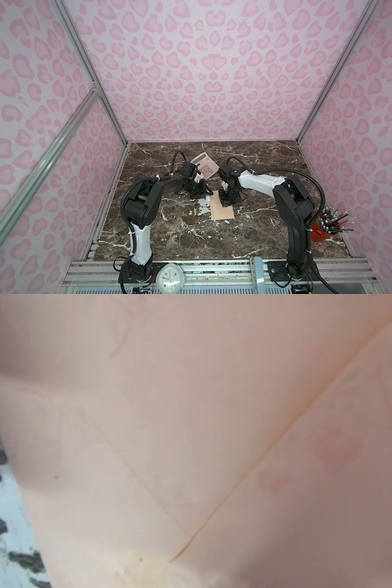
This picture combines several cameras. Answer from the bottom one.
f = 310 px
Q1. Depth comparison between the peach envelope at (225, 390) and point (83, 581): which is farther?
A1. point (83, 581)

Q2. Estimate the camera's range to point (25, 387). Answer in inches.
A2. approx. 3.3 inches

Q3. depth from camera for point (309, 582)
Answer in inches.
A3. approx. 3.2 inches

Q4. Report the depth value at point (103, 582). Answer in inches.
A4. approx. 4.4 inches

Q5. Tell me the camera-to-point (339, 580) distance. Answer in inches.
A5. approx. 3.0 inches

